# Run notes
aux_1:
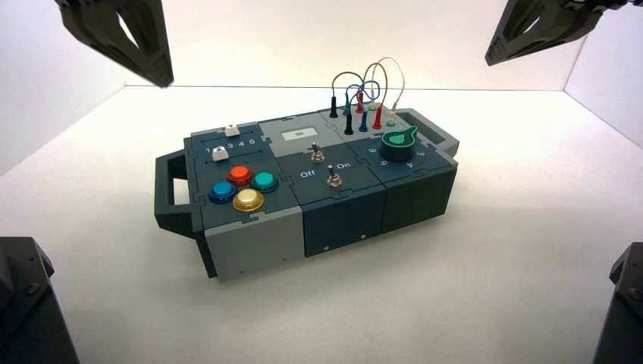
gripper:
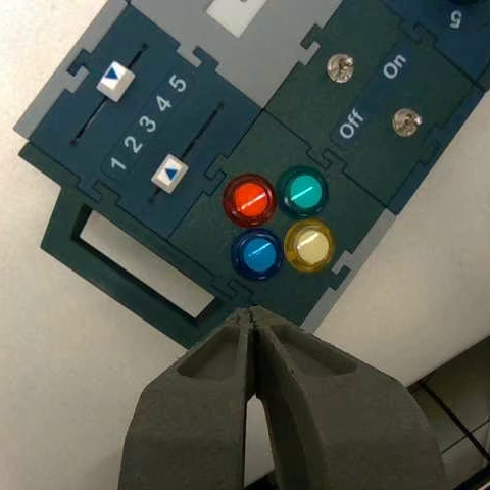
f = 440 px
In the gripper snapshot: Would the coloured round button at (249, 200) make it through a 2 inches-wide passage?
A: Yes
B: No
A
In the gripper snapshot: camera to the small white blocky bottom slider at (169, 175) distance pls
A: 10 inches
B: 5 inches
A
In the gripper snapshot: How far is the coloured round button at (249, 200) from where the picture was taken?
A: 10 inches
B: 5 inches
A
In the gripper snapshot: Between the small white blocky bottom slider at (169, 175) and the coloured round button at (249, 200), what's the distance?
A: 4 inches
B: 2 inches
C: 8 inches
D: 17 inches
B
